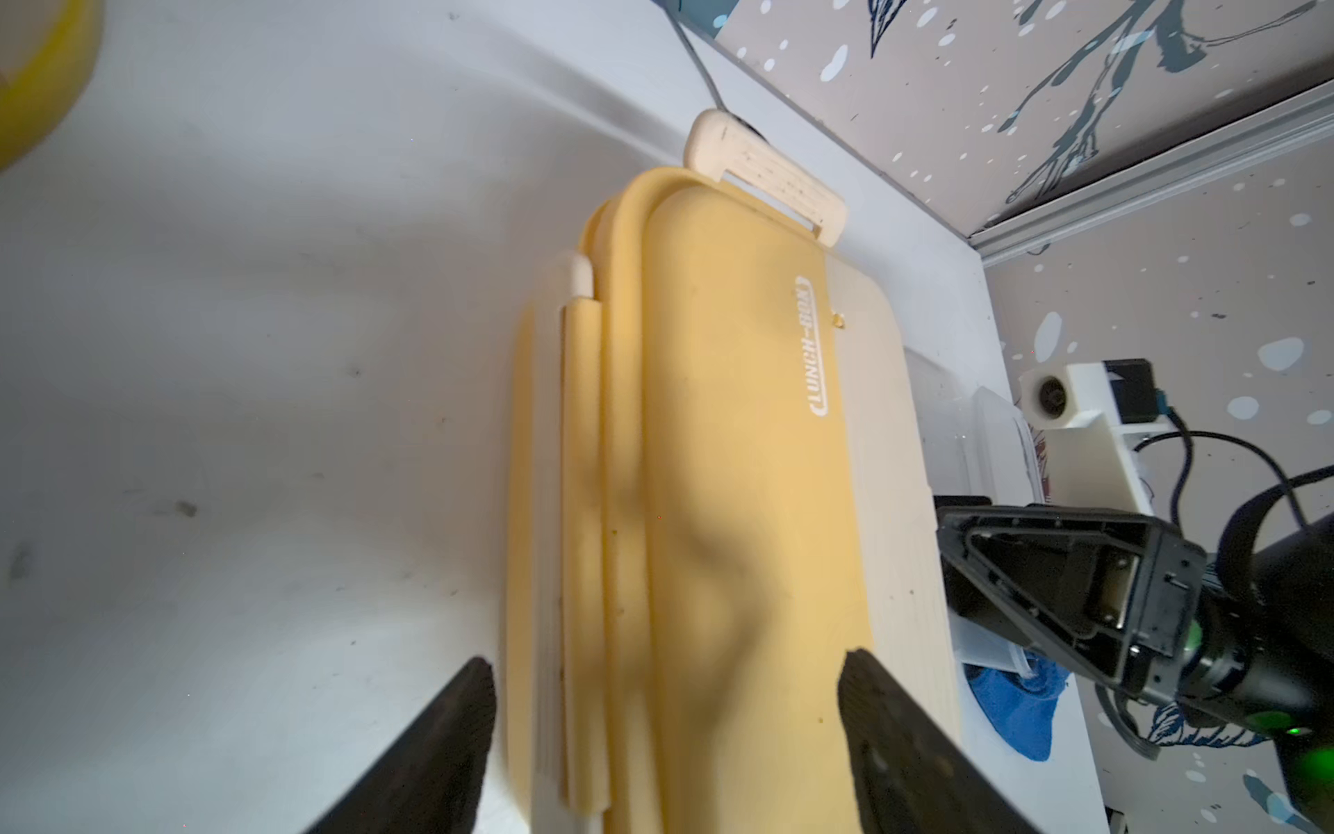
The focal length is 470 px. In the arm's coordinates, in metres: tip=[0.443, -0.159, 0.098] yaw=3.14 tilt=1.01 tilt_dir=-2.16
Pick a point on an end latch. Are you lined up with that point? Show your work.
End latch: at (766, 176)
Spot straight below the gripper: (664, 672)
Gap right in the picture ≈ 0.046 m
Gap up in the picture ≈ 0.143 m
Picture right, in the arm's axes = (cos(yaw), sin(yaw)) = (cos(3.14), sin(3.14)) = (-1.000, 0.002)
Picture up, in the arm's axes = (-sin(yaw), cos(yaw)) = (-0.002, -1.000)
Move = gap right · picture right + gap up · picture up = 0.046 · (-1.000, 0.002) + 0.143 · (-0.002, -1.000) = (-0.046, -0.143) m
New position = tip + move = (0.443, -0.159) + (-0.046, -0.143) = (0.397, -0.302) m
Length of the move = √((-0.046)² + (-0.143)²) = 0.150 m
Lined up (within 0.02 m)? 0.150 ≥ 0.02, so no
